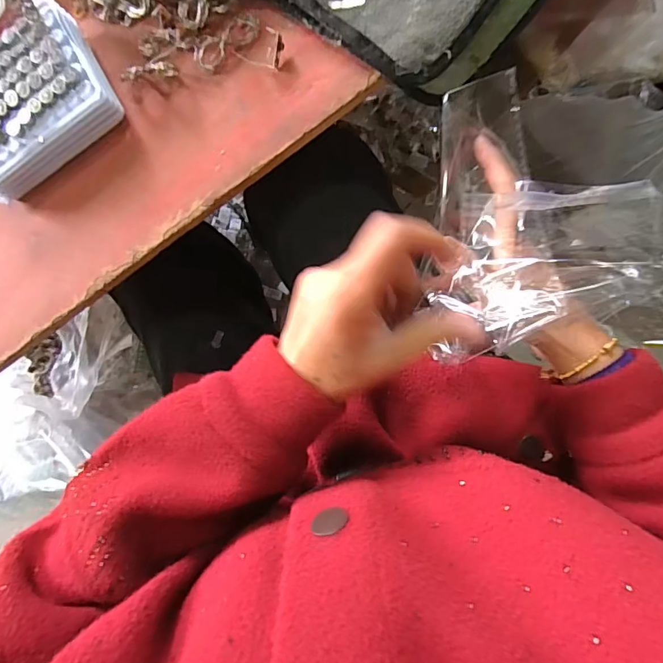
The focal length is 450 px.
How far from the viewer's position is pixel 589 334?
294 millimetres

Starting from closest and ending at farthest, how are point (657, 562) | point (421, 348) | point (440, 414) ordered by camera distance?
point (657, 562) → point (421, 348) → point (440, 414)

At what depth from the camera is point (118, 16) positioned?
1.187 feet

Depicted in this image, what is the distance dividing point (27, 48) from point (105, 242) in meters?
0.146

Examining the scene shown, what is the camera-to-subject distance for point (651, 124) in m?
0.487

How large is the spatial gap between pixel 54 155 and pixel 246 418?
264mm

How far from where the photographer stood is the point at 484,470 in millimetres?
245

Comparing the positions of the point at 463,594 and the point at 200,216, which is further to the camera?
the point at 200,216

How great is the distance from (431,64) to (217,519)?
329 mm

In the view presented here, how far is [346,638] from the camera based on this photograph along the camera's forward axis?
0.545ft

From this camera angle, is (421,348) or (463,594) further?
(421,348)

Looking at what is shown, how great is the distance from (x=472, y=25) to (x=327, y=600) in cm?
34.8

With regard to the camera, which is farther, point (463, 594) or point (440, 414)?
point (440, 414)

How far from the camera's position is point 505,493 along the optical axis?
22.8 cm

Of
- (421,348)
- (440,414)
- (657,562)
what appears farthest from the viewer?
(440,414)

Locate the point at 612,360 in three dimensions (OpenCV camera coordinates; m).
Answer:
(0.179, 0.019, 0.283)

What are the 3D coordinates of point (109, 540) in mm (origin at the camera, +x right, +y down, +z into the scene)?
(-117, 111, 240)

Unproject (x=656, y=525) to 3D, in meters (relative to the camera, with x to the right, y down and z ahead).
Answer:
(0.194, 0.116, 0.264)

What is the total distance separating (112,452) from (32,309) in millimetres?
182

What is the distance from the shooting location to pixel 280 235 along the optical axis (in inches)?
15.83

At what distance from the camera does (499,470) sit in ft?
0.790

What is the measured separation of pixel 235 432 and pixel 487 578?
14.6 cm

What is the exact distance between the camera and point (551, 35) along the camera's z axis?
1.767ft
